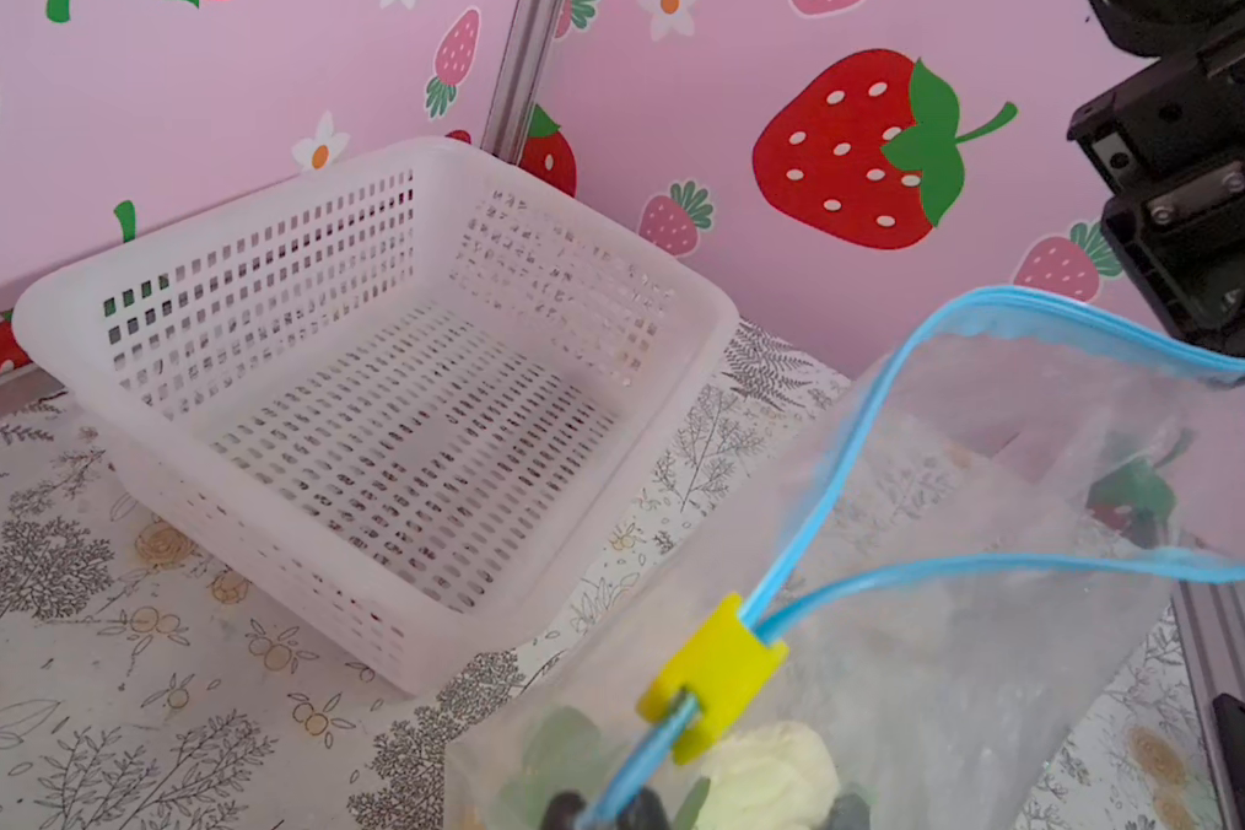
Camera-to-white perforated basket seen at column 393, row 366 range? Roughly is fine.
Answer:
About 56 cm.
Do you know how wide the white perforated basket seen at column 393, row 366 is? Roughly is fine.
Answer:
About 27 cm.
